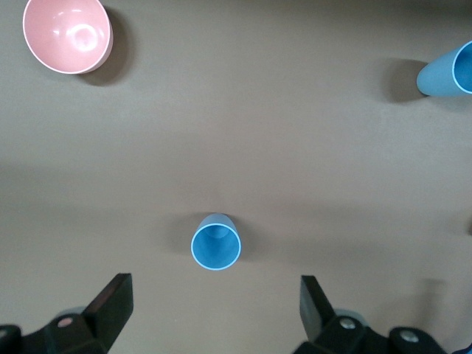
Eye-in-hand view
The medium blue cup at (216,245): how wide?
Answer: 3.3 inches
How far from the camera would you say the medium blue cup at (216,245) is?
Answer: 20.7 inches
